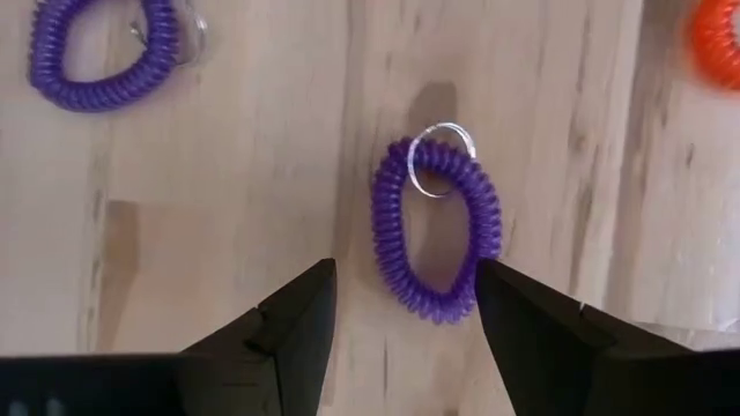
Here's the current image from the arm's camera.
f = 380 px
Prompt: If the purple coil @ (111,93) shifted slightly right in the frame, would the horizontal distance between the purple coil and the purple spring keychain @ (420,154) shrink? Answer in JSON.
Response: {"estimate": "yes"}

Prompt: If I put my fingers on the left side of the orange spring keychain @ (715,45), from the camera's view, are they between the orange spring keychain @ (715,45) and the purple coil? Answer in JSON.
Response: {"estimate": "yes"}

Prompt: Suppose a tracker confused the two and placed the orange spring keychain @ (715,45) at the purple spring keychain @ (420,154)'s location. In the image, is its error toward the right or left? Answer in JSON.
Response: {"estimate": "left"}

